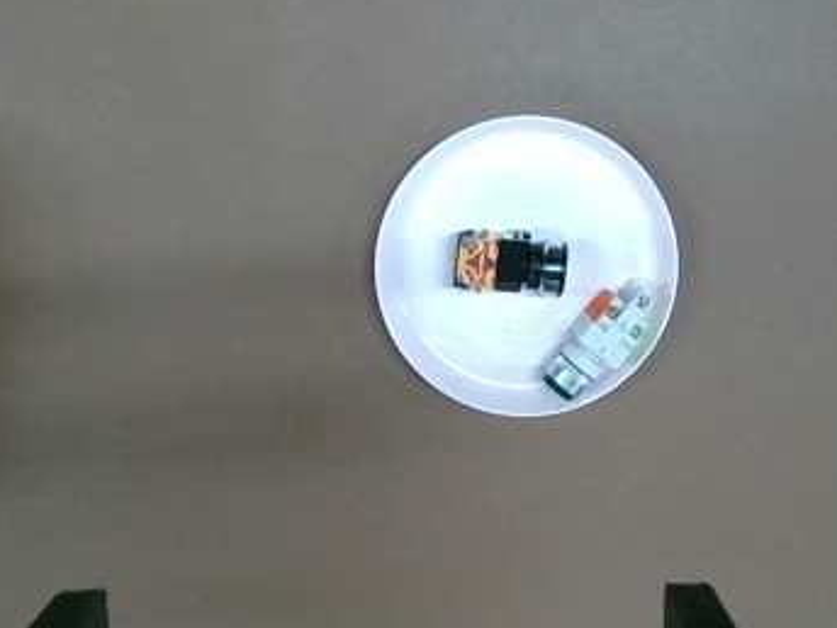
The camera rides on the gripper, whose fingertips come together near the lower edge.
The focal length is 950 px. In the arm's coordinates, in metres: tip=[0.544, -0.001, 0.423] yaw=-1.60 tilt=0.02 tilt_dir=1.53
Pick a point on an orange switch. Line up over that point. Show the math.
Orange switch: at (509, 261)
Going straight down, the gripper lands at: (439, 279)
Offset right in the picture ≈ 0.043 m
Offset up in the picture ≈ 0.013 m
Picture right, in the arm's axes = (cos(yaw), sin(yaw)) = (cos(-1.60), sin(-1.60)) = (-0.029, -1.000)
Picture up, in the arm's axes = (-sin(yaw), cos(yaw)) = (1.000, -0.029)
Move = offset right · picture right + offset up · picture up = 0.043 · (-0.029, -1.000) + 0.013 · (1.000, -0.029) = (0.012, -0.043) m
Goal = tip + move = (0.544, -0.001) + (0.012, -0.043) = (0.556, -0.044) m
Distance to move = √(0.012² + (-0.043)²) = 0.045 m
Lined up to begin with (within 0.02 m)? 0.045 ≥ 0.02, so no
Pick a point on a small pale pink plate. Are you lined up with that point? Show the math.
Small pale pink plate: at (490, 176)
Going straight down, the gripper lands at: (439, 279)
Offset right in the picture ≈ 0.032 m
Offset up in the picture ≈ 0.064 m
Picture right, in the arm's axes = (cos(yaw), sin(yaw)) = (cos(-1.60), sin(-1.60)) = (-0.029, -1.000)
Picture up, in the arm's axes = (-sin(yaw), cos(yaw)) = (1.000, -0.029)
Move = offset right · picture right + offset up · picture up = 0.032 · (-0.029, -1.000) + 0.064 · (1.000, -0.029) = (0.063, -0.034) m
Goal = tip + move = (0.544, -0.001) + (0.063, -0.034) = (0.607, -0.035) m
Distance to move = √(0.063² + (-0.034)²) = 0.072 m
Lined up (within 0.02 m)? 0.072 ≥ 0.02, so no
